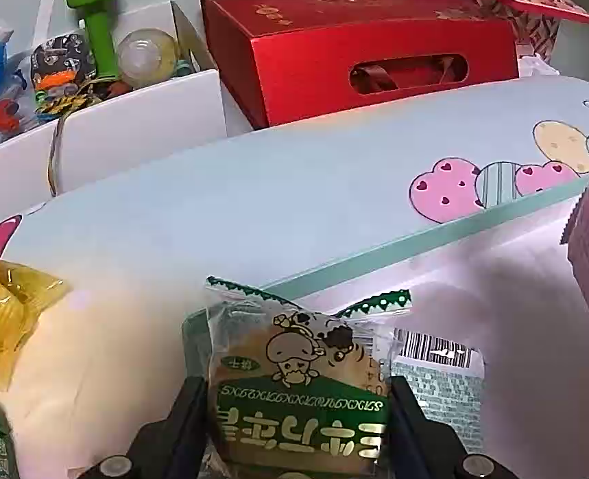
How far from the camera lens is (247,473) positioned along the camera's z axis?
9.4 centimetres

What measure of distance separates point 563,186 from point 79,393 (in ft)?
0.980

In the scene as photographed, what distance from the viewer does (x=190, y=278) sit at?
0.223m

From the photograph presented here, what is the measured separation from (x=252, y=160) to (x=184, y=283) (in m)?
0.111

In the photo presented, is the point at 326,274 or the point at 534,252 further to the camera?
the point at 534,252

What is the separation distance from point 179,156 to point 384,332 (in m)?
0.237

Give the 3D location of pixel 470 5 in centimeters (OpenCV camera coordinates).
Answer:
(22.8, -31.2, 45.8)

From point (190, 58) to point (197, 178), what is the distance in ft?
0.845

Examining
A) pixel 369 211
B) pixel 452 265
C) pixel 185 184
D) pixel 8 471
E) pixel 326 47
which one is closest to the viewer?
pixel 8 471

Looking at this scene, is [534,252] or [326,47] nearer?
[534,252]

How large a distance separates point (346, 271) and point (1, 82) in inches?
20.88

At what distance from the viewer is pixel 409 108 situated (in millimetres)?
337

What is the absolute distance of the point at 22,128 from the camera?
38.3 cm

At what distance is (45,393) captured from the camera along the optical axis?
0.175 m

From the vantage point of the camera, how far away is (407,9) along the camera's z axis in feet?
1.367

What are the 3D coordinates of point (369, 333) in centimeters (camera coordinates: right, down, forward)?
(2.1, 2.6, 11.5)

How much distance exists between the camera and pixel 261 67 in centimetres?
35.7

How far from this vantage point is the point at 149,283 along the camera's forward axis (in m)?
0.222

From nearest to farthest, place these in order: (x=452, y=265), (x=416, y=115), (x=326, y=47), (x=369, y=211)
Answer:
(x=452, y=265) < (x=369, y=211) < (x=416, y=115) < (x=326, y=47)

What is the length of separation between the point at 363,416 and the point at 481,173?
0.737ft

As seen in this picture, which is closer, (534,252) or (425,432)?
(425,432)

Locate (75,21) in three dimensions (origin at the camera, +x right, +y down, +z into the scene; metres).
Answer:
(-0.306, -0.316, 0.482)

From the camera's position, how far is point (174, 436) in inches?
3.33
